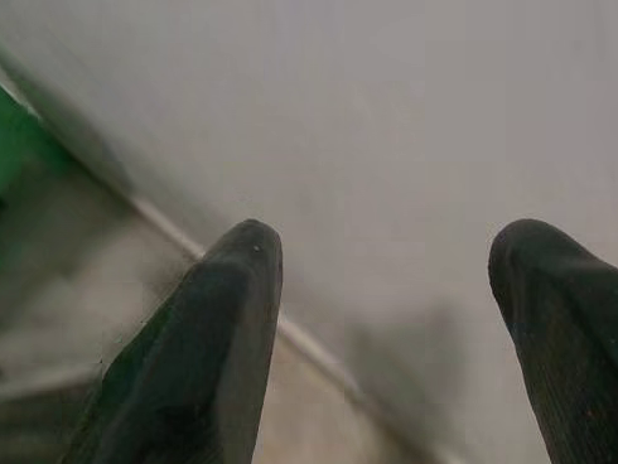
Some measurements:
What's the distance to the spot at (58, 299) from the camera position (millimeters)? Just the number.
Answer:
957
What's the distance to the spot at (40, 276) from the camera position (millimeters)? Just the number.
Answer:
991
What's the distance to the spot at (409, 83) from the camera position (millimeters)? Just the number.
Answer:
174
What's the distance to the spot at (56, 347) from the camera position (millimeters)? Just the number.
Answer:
912
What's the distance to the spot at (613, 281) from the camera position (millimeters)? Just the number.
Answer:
70
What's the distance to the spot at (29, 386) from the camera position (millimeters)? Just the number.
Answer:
866
